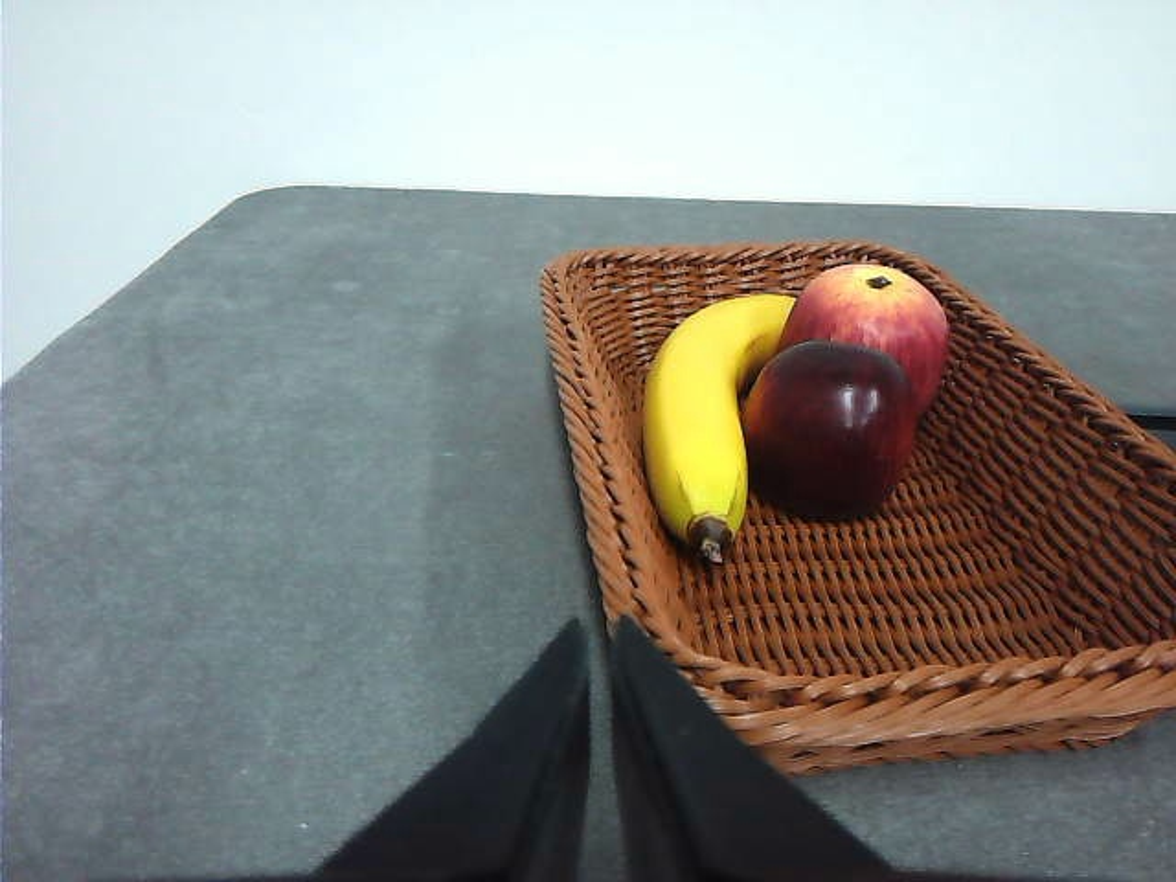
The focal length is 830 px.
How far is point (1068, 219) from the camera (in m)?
0.72
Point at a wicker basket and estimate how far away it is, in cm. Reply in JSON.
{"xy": [1031, 680], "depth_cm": 21.0}
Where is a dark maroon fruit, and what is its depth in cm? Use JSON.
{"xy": [827, 425], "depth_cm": 30.6}
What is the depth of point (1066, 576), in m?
0.30
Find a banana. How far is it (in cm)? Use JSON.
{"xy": [697, 414], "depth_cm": 32.7}
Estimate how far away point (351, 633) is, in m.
0.29
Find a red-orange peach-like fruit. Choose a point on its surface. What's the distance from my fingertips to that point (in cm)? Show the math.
Where the fingertips would meet: at (608, 642), depth ≈ 12.3 cm
Red-orange peach-like fruit: at (866, 315), depth ≈ 34.4 cm
Ahead = object depth - fingertip depth = 34.4 - 12.3 = 22.1 cm
Right of the fingertips ≈ 10.8 cm
Down from the fingertips ≈ -8.2 cm
Straight-line distance = √(ahead² + right² + down²) = √(22.1² + 10.8² + (-8.2)²) = 25.9 cm
